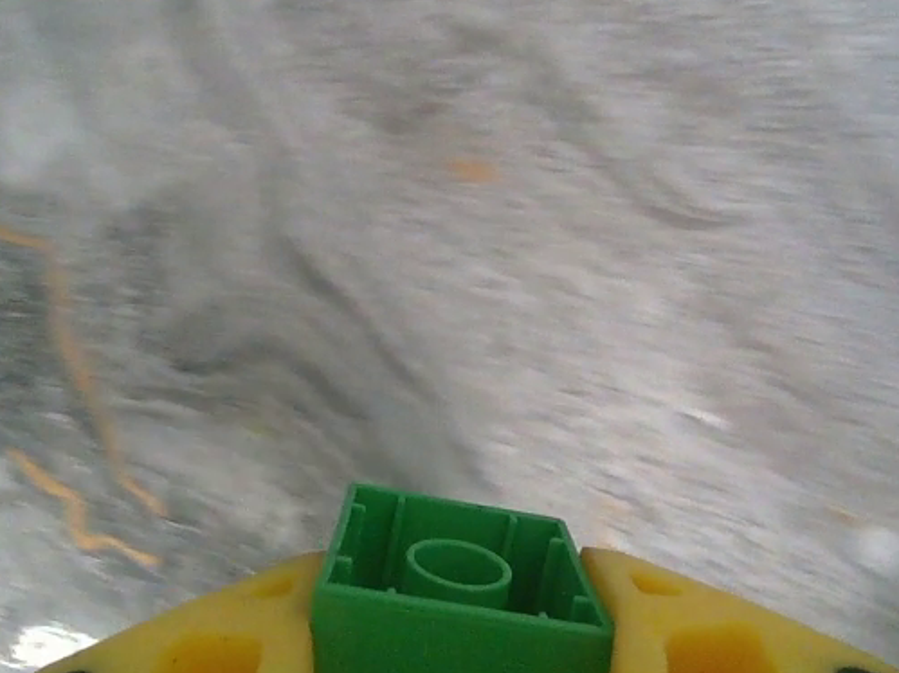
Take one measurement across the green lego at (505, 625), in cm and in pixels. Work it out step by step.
Actual span ≈ 3.0 cm
Edges: (312, 625), (611, 625)
Span in the image = 611 − 312 = 299 px
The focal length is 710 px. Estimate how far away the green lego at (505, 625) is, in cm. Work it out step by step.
Depth = focal length × actual span ÷ span in the image = 710 × 3.0 ÷ 299 = 7.1 cm
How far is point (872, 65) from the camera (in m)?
0.132
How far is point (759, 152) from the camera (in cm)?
13.0
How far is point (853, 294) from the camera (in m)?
0.139
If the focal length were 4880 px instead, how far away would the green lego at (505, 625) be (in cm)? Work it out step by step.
Depth = focal length × actual span ÷ span in the image = 4880 × 3.0 ÷ 299 = 49.0 cm
